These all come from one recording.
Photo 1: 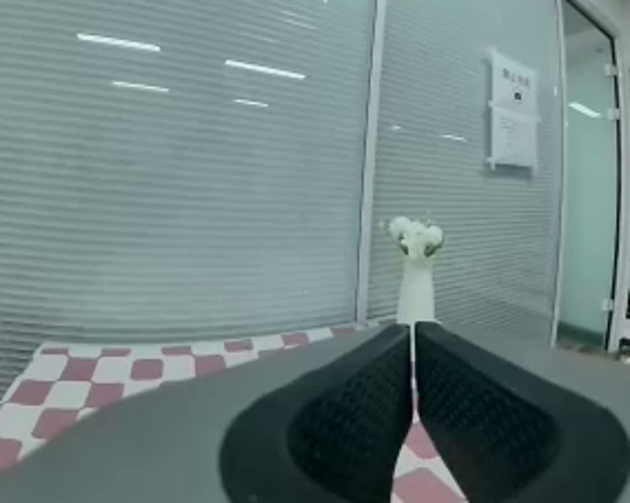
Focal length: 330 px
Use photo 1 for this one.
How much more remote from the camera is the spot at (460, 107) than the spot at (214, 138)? 22.5 cm.
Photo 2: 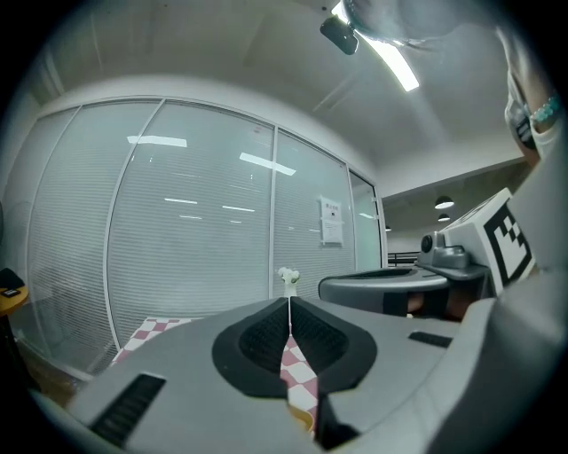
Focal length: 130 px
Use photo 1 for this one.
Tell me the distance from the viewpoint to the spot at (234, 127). 78.9 cm.
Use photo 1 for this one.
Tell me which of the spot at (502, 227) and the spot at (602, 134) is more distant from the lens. The spot at (602, 134).
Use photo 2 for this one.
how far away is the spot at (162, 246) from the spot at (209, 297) 41.3 cm.
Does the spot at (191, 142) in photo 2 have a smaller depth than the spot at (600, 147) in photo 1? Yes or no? Yes.
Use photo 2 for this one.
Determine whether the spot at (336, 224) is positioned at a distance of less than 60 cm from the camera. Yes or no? No.
